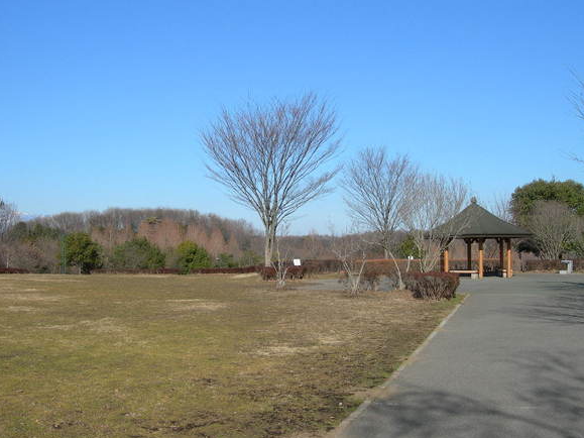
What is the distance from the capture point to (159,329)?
11.1 metres

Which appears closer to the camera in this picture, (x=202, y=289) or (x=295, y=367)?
(x=295, y=367)

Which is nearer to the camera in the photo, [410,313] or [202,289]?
[410,313]

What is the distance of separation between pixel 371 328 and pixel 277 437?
7.12 meters

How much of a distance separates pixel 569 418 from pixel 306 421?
2187 mm

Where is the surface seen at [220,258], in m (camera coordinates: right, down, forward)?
(-5.44, 3.03, 46.14)

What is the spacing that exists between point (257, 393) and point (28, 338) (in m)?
5.12

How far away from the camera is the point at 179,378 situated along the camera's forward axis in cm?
692

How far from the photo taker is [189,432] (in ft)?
16.0

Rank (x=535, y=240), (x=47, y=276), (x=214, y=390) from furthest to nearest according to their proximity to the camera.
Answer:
(x=535, y=240) > (x=47, y=276) > (x=214, y=390)

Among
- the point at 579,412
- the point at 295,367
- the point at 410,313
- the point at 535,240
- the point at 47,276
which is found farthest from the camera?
the point at 535,240

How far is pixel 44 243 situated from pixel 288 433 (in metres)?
46.4

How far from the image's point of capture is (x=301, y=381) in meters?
6.85

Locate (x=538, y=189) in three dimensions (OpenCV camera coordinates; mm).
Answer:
(18881, -2277, 46918)

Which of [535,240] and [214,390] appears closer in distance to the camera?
[214,390]

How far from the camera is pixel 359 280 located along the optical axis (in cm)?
1985

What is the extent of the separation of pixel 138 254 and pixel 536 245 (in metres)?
27.4

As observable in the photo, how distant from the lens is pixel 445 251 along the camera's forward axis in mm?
26972

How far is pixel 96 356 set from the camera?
8200 mm

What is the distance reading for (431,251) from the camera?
21.5 m

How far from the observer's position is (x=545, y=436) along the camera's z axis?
4.58 metres

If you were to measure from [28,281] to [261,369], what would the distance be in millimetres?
21999

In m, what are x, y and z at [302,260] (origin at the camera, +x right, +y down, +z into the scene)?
(0.59, 2.47, 35.92)
